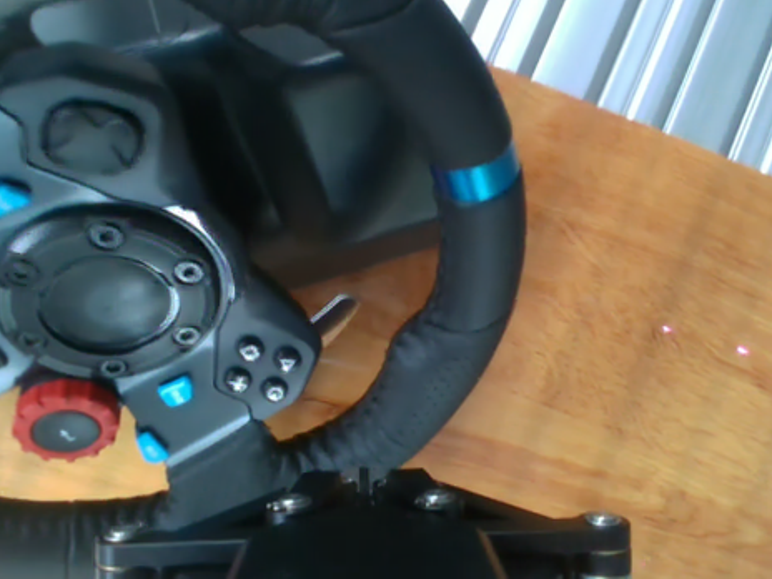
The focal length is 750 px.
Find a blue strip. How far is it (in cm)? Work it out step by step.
Pixel: (475, 185)
Opposite edges: (441, 192), (520, 165)
Apparent size = √((520 - 441)² + (192 - 165)²) = 83 px
Physical size ≈ 2.5 cm
Depth = focal length · physical size / apparent size = 750 · 2.5 / 83 = 22.6 cm
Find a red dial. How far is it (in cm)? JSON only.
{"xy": [67, 418], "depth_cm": 25.9}
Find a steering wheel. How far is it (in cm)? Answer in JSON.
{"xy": [45, 252], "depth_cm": 22.8}
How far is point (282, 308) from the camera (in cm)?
27.6
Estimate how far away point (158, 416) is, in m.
0.278
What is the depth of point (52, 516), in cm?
30.2
